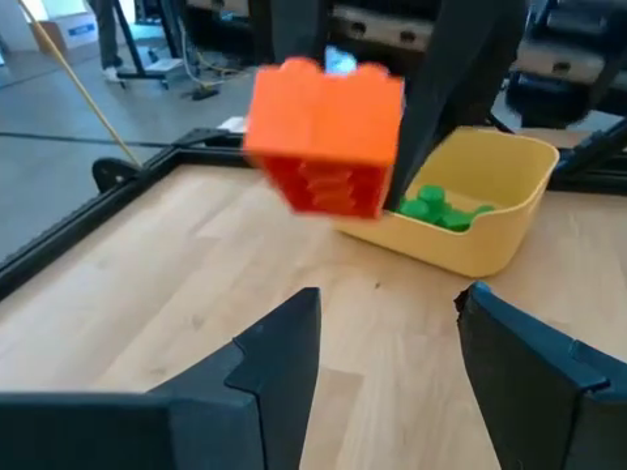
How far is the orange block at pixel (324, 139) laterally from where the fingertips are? left: 1.6 cm
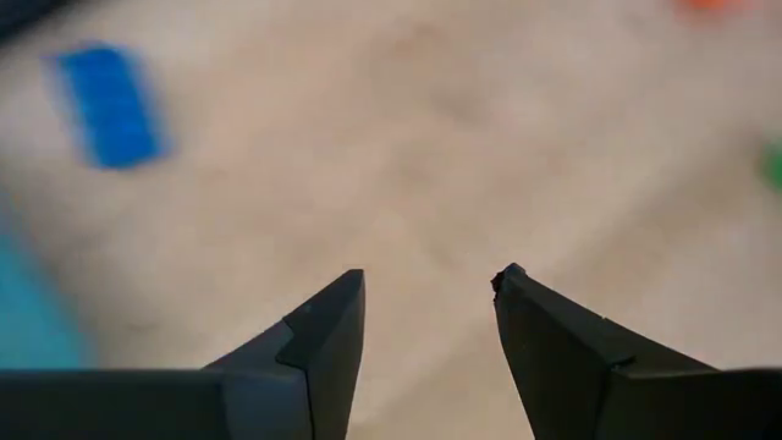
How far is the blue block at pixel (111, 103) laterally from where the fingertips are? left: 17.0 cm
